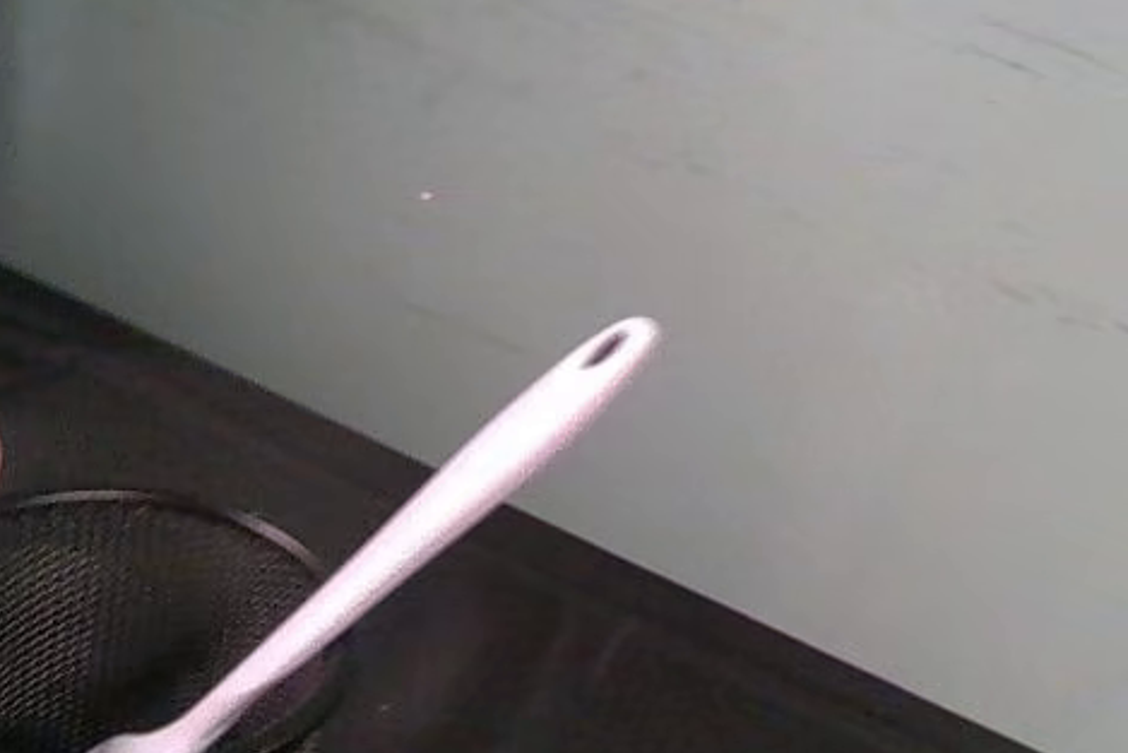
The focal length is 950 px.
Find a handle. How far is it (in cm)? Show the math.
Location: (571, 395)
Endpoints: (179, 741), (653, 323)
Size in pixels = √((653 - 179)² + (741 - 323)²) = 632 px
Physical size ≈ 13.4 cm
Depth = focal length · physical size / size in pixels = 950 · 13.4 / 632 = 20.1 cm
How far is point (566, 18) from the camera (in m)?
0.663
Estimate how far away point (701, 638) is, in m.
0.410
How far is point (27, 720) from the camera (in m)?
0.218
